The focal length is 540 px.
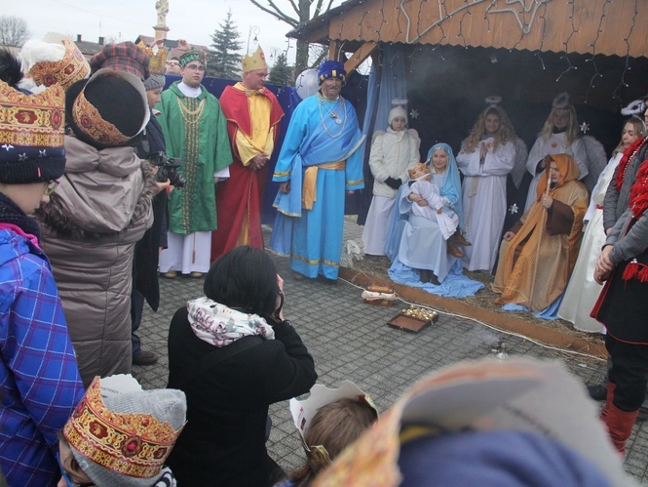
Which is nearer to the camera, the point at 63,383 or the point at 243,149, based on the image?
the point at 63,383

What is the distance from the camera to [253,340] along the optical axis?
72.0 inches

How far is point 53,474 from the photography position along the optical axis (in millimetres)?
1564

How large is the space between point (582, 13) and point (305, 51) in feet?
18.7

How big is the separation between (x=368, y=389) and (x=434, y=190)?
3.10 metres

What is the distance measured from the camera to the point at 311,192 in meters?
6.02

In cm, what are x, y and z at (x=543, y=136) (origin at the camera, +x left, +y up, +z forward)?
(-252, 123, 612)

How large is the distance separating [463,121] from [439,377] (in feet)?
22.9

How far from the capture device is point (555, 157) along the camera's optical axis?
568cm

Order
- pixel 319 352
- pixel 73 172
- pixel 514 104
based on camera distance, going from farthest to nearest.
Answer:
pixel 514 104
pixel 319 352
pixel 73 172

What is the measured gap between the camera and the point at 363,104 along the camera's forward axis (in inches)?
274

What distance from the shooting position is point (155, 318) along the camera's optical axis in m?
4.71

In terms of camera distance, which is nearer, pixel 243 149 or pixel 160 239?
pixel 160 239

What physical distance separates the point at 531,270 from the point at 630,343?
9.23ft

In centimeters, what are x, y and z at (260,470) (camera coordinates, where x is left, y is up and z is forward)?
(24, -86, 203)

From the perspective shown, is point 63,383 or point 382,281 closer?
point 63,383

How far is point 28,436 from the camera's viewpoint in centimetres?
149

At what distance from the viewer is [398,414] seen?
47cm

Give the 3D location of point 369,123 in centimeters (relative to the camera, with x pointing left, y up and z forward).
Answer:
(-57, 148, 662)

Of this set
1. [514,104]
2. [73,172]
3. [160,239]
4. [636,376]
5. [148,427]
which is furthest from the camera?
[514,104]

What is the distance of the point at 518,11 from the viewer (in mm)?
4767

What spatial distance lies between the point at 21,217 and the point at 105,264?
0.80m

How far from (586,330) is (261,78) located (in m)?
4.25
